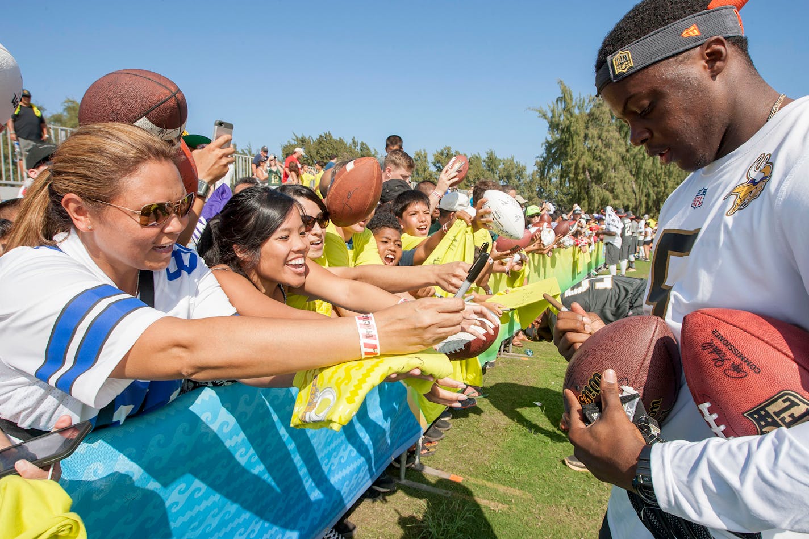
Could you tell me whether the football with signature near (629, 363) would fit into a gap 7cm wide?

No

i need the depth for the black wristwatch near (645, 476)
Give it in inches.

29.3

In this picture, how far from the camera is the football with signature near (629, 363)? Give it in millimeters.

916

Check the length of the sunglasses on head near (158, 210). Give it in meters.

0.170

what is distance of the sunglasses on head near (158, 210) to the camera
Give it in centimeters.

95.1

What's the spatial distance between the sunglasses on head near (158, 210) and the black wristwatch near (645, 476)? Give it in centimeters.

84.6

